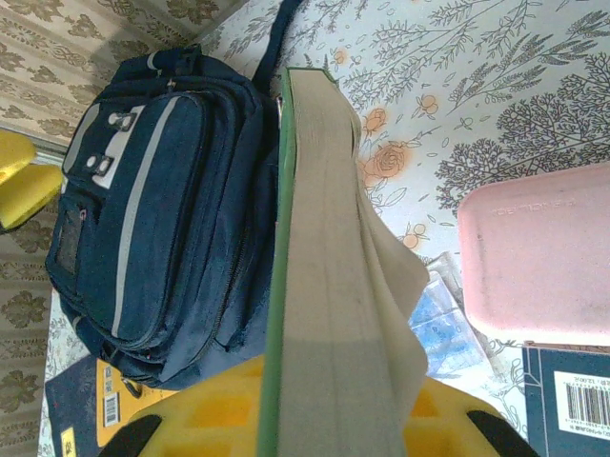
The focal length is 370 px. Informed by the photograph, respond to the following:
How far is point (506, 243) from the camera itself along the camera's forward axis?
0.674ft

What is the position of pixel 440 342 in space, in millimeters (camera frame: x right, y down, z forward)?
(89, 76, 247)

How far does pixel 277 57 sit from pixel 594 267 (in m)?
0.335

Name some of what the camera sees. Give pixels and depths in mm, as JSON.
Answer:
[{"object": "backpack", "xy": [162, 209], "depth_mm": 307}, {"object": "green book", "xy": [319, 286], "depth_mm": 64}]

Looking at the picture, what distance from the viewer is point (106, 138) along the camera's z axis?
0.461m

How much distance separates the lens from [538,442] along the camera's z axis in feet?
0.658

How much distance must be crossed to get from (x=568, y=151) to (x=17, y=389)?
867 millimetres

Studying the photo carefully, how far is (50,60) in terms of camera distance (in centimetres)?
56.2

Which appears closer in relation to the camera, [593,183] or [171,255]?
[593,183]

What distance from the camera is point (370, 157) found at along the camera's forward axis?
30.5 centimetres

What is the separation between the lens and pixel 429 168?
0.273 m

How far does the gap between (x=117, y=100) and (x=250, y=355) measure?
1.288 ft

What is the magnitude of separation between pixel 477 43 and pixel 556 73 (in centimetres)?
6.1

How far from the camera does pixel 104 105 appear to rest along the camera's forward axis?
0.496 metres

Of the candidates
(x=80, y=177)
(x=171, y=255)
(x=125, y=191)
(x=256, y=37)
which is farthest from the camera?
(x=80, y=177)

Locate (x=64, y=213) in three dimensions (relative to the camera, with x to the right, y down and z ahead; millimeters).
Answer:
(-333, -20, 503)

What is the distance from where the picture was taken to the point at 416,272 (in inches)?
3.62

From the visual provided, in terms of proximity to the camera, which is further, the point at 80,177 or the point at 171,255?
the point at 80,177
